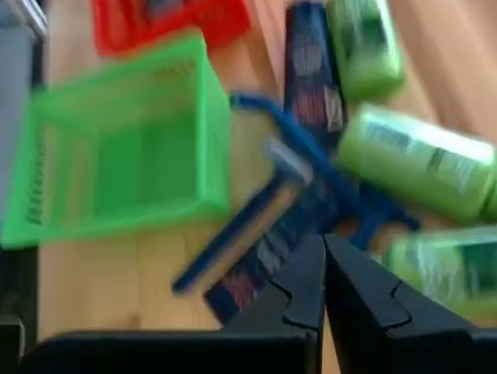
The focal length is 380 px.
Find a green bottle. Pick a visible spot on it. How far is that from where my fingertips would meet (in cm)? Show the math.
Where the fingertips would meet: at (329, 246), depth ≈ 10.9 cm
Green bottle: at (436, 166), depth ≈ 19.1 cm
Ahead = object depth - fingertip depth = 19.1 - 10.9 = 8.2 cm
Right of the fingertips ≈ 6.3 cm
Down from the fingertips ≈ -2.6 cm
Total distance = √(ahead² + right² + down²) = √(8.2² + 6.3² + (-2.6)²) = 10.7 cm
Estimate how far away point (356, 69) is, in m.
0.226
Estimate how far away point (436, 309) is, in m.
0.063
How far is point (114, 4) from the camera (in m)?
0.300
